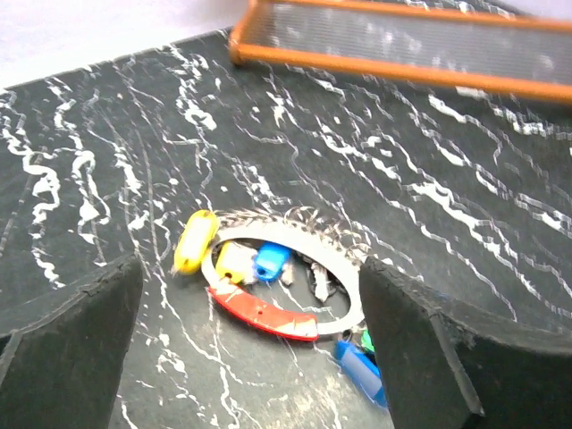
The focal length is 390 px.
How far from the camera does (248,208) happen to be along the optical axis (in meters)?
0.338

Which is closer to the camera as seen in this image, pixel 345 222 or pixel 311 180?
pixel 345 222

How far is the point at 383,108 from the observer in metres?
0.442

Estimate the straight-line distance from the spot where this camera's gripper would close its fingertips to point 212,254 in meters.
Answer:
0.155

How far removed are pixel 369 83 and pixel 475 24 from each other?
21.3 cm

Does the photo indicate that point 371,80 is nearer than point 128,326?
No

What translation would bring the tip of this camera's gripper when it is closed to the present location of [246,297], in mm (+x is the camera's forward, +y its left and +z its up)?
(123, 14, -39)

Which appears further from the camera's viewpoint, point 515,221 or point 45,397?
point 515,221

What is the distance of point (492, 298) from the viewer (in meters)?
0.295

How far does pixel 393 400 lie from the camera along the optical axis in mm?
117

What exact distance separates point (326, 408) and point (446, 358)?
6.93 inches

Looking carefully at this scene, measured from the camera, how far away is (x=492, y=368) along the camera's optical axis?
70 mm

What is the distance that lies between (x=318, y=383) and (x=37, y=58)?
1.637ft

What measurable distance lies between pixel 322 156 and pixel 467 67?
254 millimetres

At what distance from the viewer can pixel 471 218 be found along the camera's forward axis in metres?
0.343

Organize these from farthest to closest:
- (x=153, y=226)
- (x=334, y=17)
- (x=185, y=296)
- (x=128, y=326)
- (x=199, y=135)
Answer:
1. (x=334, y=17)
2. (x=199, y=135)
3. (x=153, y=226)
4. (x=185, y=296)
5. (x=128, y=326)

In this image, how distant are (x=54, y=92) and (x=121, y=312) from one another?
428 millimetres

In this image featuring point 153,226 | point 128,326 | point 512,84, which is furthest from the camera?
point 512,84

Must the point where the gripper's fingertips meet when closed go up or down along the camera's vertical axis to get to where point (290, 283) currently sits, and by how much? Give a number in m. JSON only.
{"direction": "down", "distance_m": 0.033}

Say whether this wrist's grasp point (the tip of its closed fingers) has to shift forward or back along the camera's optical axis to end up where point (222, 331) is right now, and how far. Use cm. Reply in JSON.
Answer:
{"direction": "forward", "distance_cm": 11.8}

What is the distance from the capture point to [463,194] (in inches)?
14.26

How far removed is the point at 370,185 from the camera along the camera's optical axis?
36.4 centimetres

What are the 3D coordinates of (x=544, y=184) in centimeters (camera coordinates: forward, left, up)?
(37.5, -23.9, 2.8)

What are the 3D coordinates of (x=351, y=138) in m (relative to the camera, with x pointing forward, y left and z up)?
(0.407, -0.067, 0.079)

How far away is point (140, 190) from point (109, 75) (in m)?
0.214

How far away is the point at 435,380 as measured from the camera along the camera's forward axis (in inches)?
3.56

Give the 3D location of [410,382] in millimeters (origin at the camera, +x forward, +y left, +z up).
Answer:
(105, -33, -45)
